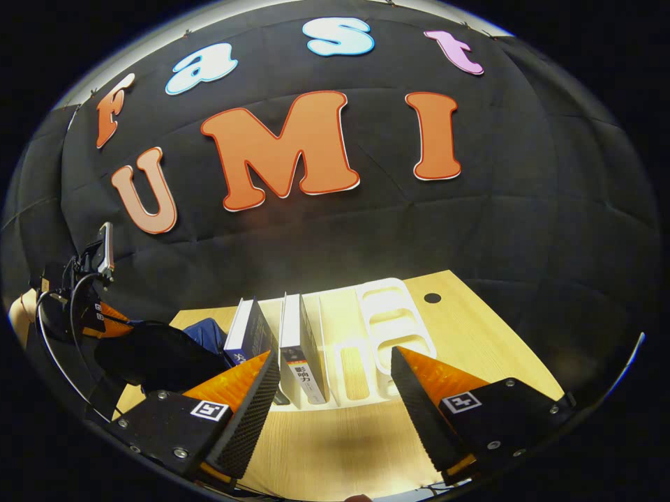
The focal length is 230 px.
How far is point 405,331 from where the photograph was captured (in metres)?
0.356

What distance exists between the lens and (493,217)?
2.108ft

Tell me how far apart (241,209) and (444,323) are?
64.7cm

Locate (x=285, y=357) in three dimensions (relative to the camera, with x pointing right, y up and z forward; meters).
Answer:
(-0.067, -0.167, 0.275)

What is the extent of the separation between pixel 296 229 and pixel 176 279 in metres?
0.483

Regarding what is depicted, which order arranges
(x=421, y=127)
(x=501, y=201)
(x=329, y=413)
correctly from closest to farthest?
1. (x=329, y=413)
2. (x=421, y=127)
3. (x=501, y=201)

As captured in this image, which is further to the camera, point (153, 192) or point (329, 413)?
point (153, 192)

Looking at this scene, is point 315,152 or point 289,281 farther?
point 289,281

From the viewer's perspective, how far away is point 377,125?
0.465m

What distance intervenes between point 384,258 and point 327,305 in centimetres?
29.8

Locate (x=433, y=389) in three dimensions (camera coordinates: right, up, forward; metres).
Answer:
(0.048, -0.074, 0.081)

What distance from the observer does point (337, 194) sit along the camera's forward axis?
56.1cm

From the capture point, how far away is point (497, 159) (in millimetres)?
525

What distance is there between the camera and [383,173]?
0.541 meters

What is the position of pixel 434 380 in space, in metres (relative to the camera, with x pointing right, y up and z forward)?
(0.052, -0.074, 0.089)

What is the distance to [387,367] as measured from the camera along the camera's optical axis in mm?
300

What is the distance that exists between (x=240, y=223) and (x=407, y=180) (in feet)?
1.546

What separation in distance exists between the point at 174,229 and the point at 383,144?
649 millimetres

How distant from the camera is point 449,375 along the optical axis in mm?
92

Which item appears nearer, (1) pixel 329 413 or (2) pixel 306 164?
(1) pixel 329 413

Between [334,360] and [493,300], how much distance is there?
739 millimetres

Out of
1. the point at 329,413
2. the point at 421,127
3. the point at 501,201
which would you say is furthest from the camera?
the point at 501,201

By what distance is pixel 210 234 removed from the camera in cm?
58.5
